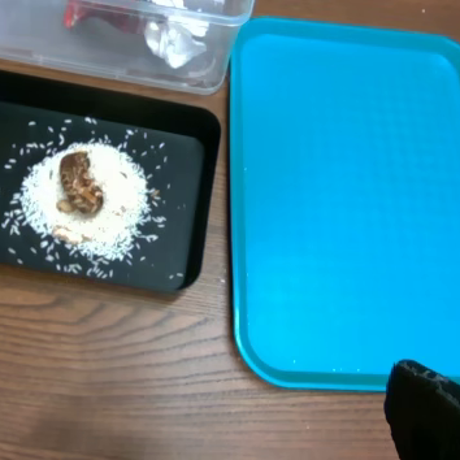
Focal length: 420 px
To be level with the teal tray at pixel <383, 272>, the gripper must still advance 28.0 cm.
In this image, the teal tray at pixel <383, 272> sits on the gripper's right.
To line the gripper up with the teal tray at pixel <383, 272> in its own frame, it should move 19.2 cm to the right and 14.8 cm down.
